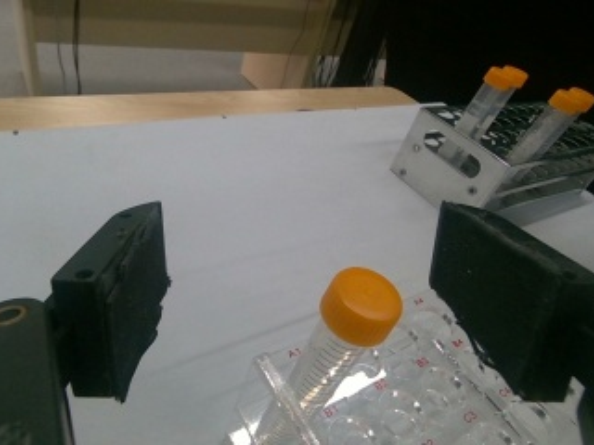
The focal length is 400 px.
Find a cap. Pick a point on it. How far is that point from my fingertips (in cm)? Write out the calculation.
Where the fingertips would meet: pixel (293, 229), depth ≈ 11.2 cm
Cap: pixel (361, 301), depth ≈ 11.0 cm
Ahead = object depth − fingertip depth = 11.0 − 11.2 = -0.2 cm
Right of the fingertips ≈ 1.8 cm
Down from the fingertips ≈ 2.0 cm
Straight-line distance = √(ahead² + right² + down²) = √((-0.2)² + 1.8² + 2.0²) = 2.7 cm
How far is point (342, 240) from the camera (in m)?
0.324
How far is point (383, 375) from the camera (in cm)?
15.5
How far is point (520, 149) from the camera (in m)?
0.347
